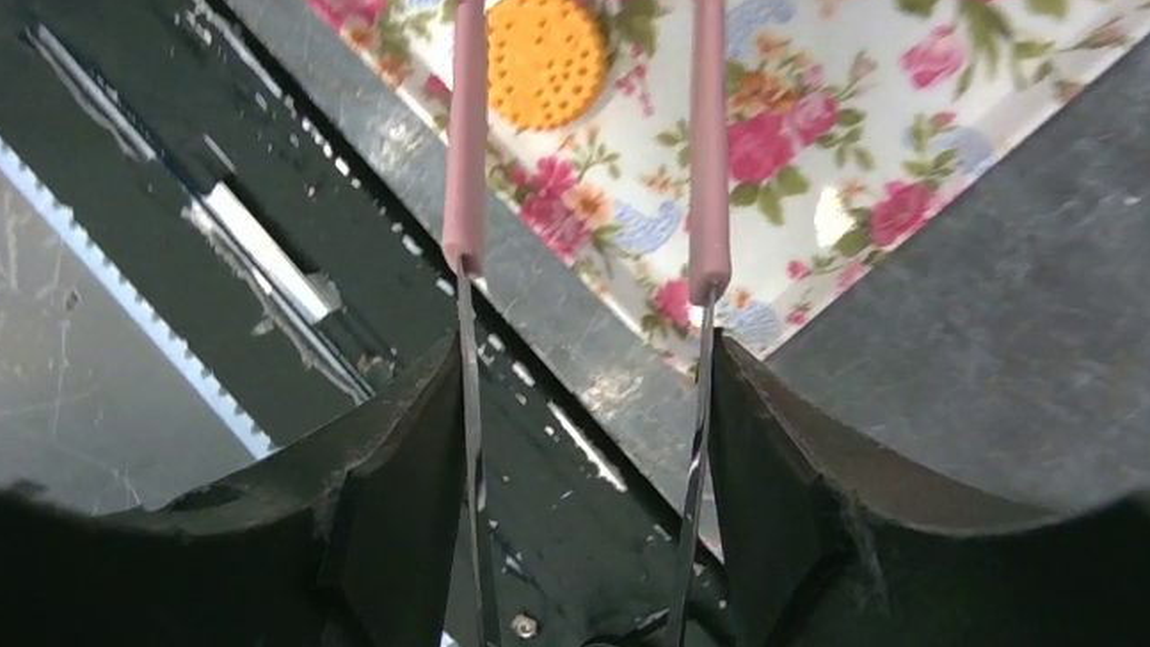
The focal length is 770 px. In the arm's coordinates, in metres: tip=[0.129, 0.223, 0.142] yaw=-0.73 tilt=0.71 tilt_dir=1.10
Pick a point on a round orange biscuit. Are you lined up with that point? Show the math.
Round orange biscuit: pixel (546, 32)
Where the gripper would land, going straight down: (672, 238)
Error right in the image ≈ -0.043 m
Error up in the image ≈ 0.070 m
Image right, in the arm's axes = (cos(yaw), sin(yaw)) = (cos(-0.73), sin(-0.73)) = (0.745, -0.667)
Image up, in the arm's axes = (-sin(yaw), cos(yaw)) = (0.667, 0.745)
Move = error right × image right + error up × image up = -0.043 × (0.745, -0.667) + 0.070 × (0.667, 0.745) = (0.015, 0.081) m
Target = tip + move = (0.129, 0.223) + (0.015, 0.081) = (0.144, 0.304) m
Distance to move = √(0.015² + 0.081²) = 0.082 m
Lined up (within 0.02 m)? 0.082 ≥ 0.02, so no
